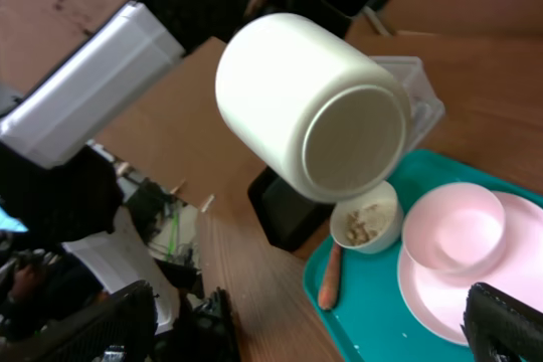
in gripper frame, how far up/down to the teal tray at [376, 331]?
28.2 cm down

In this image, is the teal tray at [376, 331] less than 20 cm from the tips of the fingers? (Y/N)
N

